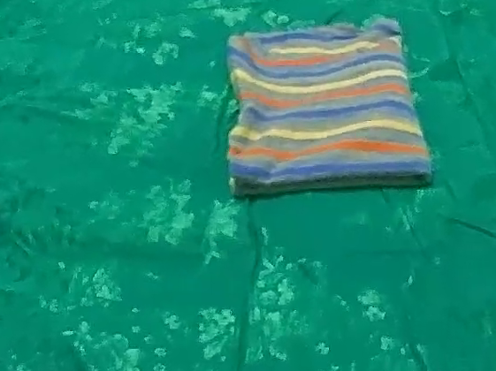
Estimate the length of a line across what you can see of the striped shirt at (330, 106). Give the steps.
Physical size ≈ 17.4 cm
Endpoints: (238, 113), (413, 101)
Size in pixels = √((413 − 238)² + (113 − 101)²) = 175 px
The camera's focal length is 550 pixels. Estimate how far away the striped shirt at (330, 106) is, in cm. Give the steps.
Distance = focal length × physical size ÷ size in pixels = 550 × 17.4 ÷ 175 = 54.7 cm
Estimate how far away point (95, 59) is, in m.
0.705
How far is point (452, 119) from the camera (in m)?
0.509
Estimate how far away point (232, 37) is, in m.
0.624
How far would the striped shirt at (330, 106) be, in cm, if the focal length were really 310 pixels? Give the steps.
Distance = focal length × physical size ÷ size in pixels = 310 × 17.4 ÷ 175 = 30.8 cm
